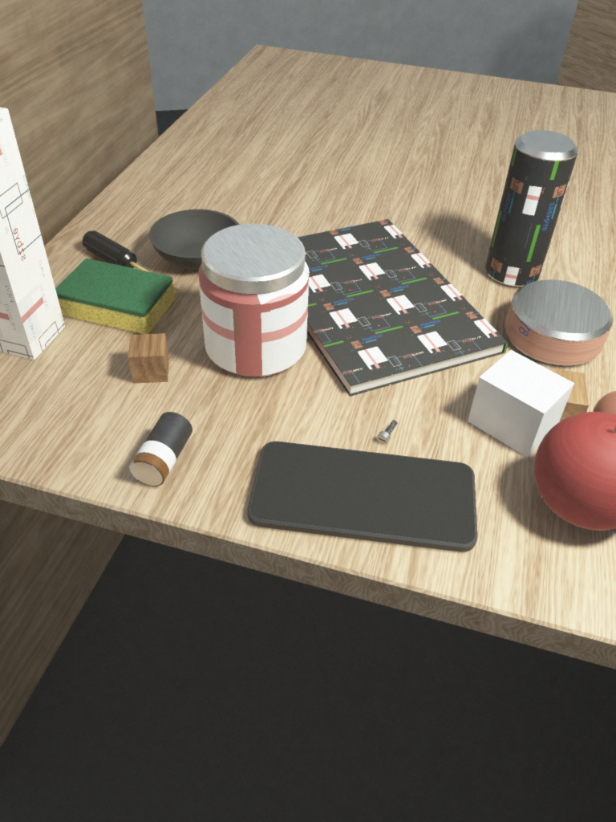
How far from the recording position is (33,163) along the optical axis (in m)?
0.987

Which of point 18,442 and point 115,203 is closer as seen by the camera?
point 18,442

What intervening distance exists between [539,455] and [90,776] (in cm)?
110.4

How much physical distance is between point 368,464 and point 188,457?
131 mm

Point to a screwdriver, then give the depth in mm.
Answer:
(111, 251), 678 mm

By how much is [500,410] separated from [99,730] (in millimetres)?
1088

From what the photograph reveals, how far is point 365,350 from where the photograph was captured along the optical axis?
23.34 inches

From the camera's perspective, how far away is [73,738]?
1.277 m

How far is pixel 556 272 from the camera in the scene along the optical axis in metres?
0.706

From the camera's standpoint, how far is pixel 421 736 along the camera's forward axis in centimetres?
129.7

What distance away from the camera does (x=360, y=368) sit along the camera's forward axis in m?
0.576

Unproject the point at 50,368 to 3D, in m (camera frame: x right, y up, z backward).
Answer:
(-0.211, 0.035, -0.584)

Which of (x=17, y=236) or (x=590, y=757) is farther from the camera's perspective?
(x=590, y=757)

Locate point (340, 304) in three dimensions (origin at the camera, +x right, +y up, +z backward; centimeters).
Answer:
(2.9, 9.5, -63.7)

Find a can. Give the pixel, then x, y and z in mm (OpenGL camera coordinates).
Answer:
(558, 322), at (208, 73, -591)

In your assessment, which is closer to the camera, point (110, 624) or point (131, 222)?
point (131, 222)

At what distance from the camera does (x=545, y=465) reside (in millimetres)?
463

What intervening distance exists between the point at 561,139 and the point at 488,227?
0.159 metres

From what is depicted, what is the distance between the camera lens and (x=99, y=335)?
61.5 cm
